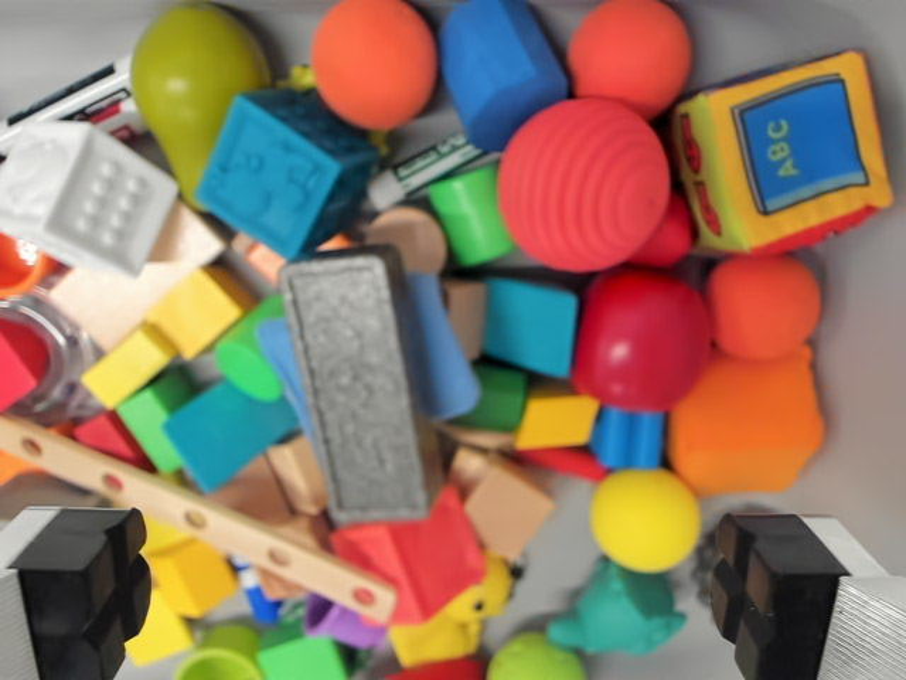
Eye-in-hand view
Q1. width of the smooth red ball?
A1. 69 millimetres

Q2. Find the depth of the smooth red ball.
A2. 361 millimetres

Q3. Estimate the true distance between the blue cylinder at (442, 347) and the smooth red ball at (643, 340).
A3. 103 millimetres

